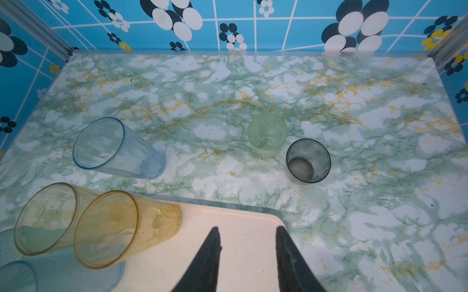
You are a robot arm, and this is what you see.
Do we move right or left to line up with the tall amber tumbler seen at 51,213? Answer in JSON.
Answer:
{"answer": "left"}
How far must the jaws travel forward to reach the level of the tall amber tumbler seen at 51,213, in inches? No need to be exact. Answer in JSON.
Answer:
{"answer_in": 4}
